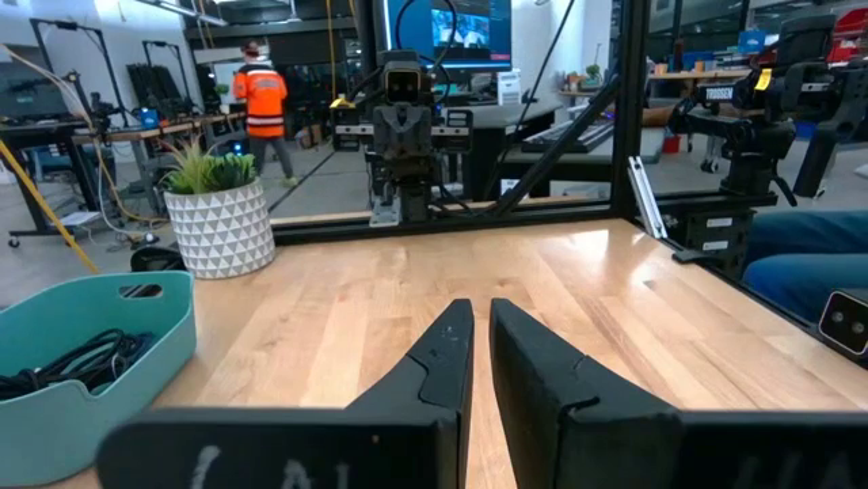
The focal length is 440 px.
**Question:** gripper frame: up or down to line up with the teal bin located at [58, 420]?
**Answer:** down

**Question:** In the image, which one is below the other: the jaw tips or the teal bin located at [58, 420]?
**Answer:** the teal bin located at [58, 420]

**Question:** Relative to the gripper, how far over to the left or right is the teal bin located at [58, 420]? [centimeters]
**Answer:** left: 25.5 cm

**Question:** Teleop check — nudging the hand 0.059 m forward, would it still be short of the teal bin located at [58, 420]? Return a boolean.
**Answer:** true

